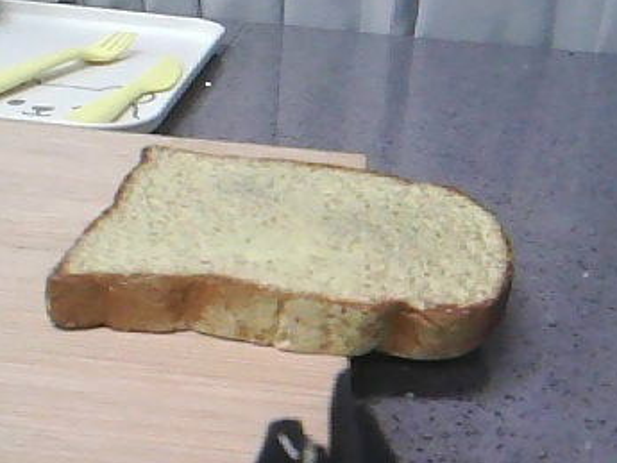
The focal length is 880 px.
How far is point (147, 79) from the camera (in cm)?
55.0
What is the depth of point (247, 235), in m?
0.294
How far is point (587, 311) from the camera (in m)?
0.334
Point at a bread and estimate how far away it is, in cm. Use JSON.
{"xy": [294, 252], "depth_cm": 28.4}
